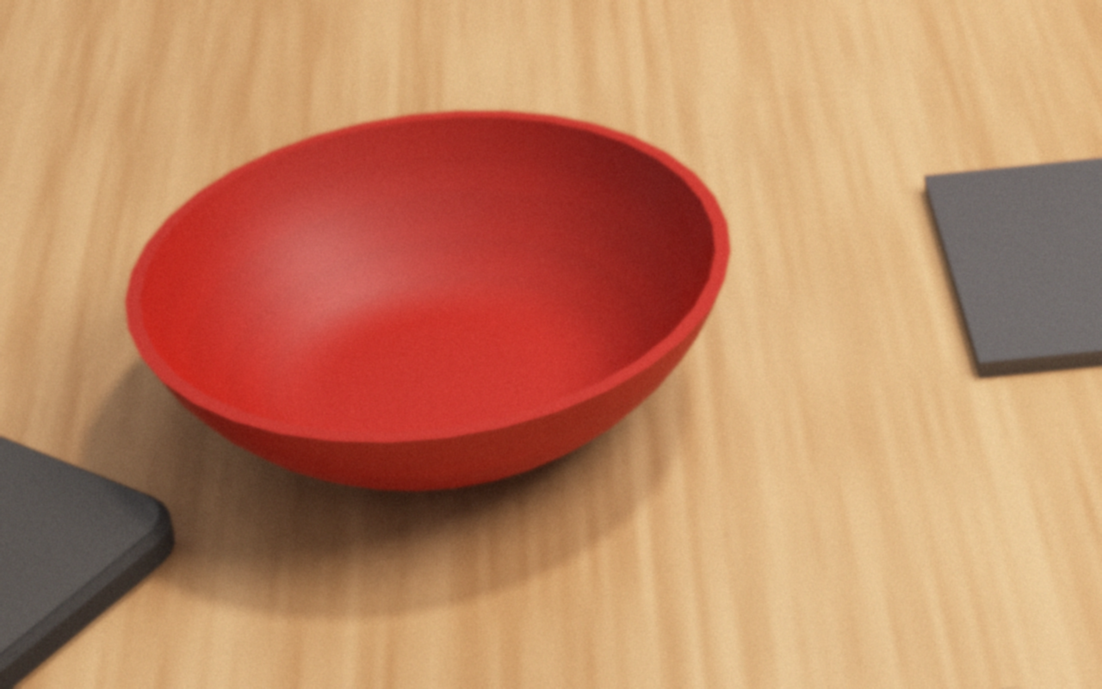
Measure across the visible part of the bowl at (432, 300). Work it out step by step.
True size ~ 11.4 cm
Edge pixels: (127, 326), (724, 276)
Size in the image = sqrt((724 - 127)**2 + (326 - 276)**2) = 599 px
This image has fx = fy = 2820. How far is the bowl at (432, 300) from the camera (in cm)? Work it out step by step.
Distance from the camera = focal length * true size / size in the image = 2820 * 11.4 / 599 = 53.7 cm
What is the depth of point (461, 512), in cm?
53.4
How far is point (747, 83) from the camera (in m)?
0.660
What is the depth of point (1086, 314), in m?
0.562
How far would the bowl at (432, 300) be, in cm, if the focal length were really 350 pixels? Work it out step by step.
Distance from the camera = focal length * true size / size in the image = 350 * 11.4 / 599 = 6.7 cm
